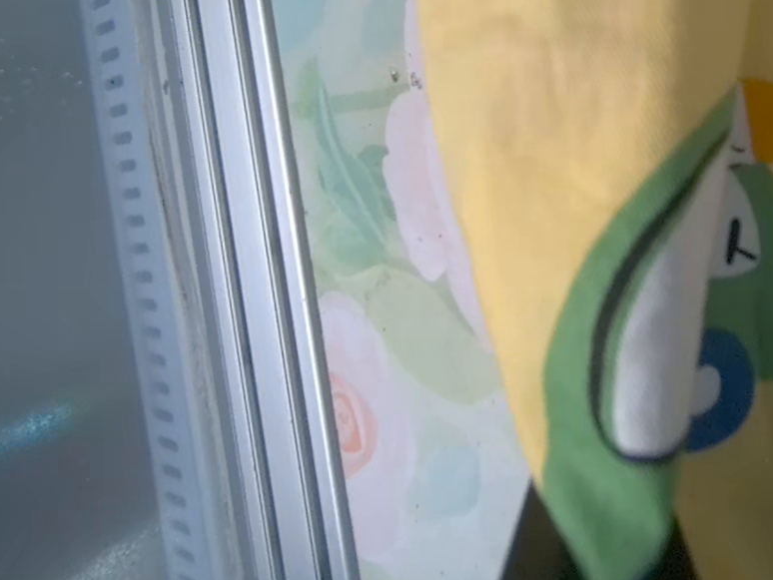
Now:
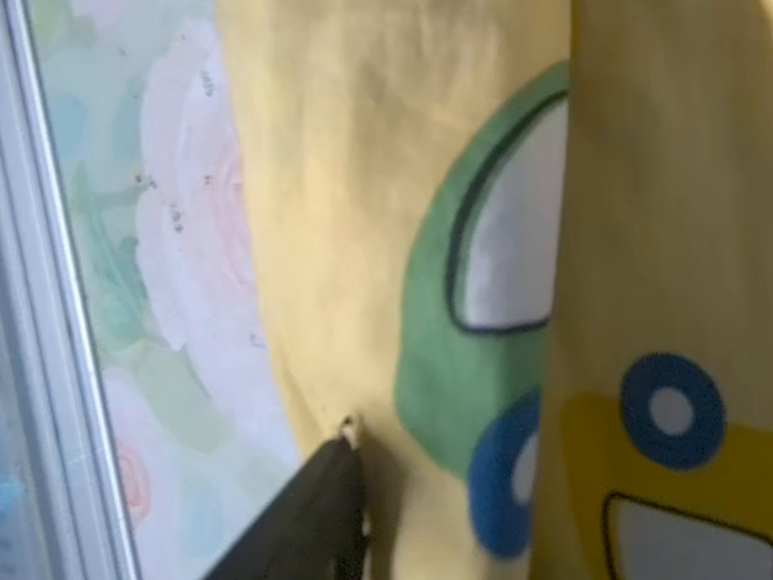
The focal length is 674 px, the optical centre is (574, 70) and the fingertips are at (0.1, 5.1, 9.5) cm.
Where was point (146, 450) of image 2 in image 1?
[372, 390]
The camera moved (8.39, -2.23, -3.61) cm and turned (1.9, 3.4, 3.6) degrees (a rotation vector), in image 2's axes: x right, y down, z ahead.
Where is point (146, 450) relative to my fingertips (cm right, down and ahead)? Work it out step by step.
In image 1: (372, 390)
Lens distortion: small
With the camera's turn undone = (372, 390) rotated by (-1.9, -3.4, -3.6) degrees = (346, 438)
Shift in x = 346 - 146 = 200 px
Pixels from centre = 346 - 574 = -228 px
Depth = (focal length × move right - pixels from centre × move ahead) / shift = (674 × 8.39 - (-228) × (-3.61)) / 200 = (5654.86 - 823.08) / 200 = 4831.78 / 200 = 24.2 cm
Right of the camera ≈ -15.5 cm
Down from the camera ≈ 12.8 cm
From the fingertips = (right, down, depth) - fingertips = (-15.5, 12.8, 24.2) - (0.1, 5.1, 9.5) = (-15.6, 7.7, 14.7) cm
Between the fingers? no
